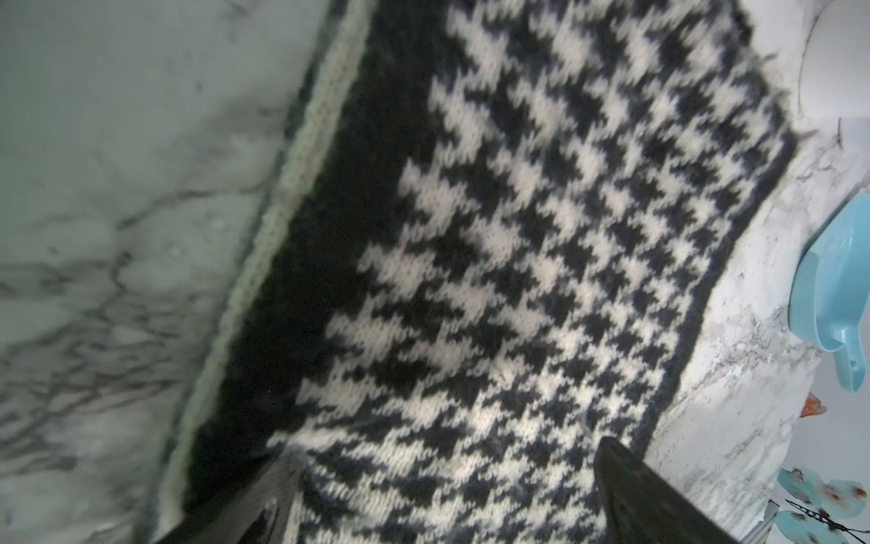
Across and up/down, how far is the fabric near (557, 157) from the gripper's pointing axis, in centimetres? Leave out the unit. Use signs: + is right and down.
(4.3, -7.4)
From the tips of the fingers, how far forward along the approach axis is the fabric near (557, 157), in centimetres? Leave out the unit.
5.5
